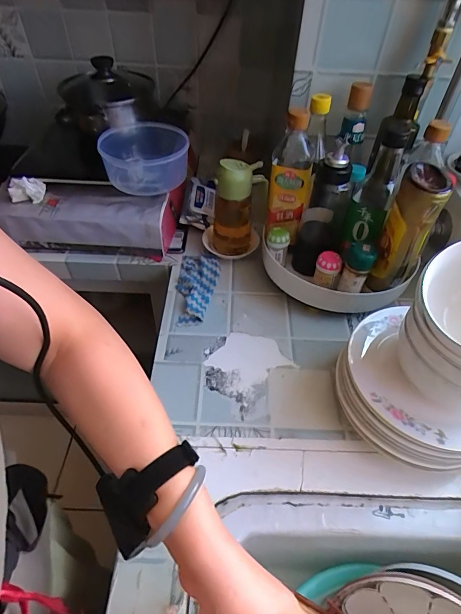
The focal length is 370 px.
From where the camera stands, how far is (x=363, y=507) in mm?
436

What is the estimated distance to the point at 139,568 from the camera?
1.278 ft

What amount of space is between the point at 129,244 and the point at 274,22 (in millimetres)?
471

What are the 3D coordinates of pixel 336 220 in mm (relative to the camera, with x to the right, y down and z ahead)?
(176, -145, 614)

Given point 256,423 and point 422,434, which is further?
point 256,423

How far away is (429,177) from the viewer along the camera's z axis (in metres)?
0.483

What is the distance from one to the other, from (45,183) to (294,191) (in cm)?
45.6

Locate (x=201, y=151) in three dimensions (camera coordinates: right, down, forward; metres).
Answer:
(-0.075, -0.402, 0.954)

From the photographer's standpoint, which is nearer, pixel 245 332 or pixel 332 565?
pixel 332 565

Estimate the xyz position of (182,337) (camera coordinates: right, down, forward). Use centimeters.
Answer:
(-7.7, 4.9, 58.7)

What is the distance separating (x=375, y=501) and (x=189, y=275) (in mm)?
448

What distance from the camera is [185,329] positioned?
0.599 metres

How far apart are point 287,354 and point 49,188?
53.1 centimetres

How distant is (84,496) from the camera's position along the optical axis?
2.481ft

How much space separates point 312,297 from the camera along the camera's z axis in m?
0.589

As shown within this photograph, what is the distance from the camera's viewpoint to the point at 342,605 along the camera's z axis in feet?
1.413

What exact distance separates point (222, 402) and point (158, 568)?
0.202 meters

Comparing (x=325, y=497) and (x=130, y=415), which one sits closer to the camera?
(x=130, y=415)

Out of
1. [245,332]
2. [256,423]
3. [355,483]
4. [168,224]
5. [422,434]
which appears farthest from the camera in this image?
[168,224]

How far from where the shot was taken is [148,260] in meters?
0.702

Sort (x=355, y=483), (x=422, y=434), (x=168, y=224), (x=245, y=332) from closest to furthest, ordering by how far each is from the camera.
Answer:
(x=422, y=434), (x=355, y=483), (x=245, y=332), (x=168, y=224)

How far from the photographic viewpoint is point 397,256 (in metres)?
0.518

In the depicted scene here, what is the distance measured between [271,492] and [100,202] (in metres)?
0.558
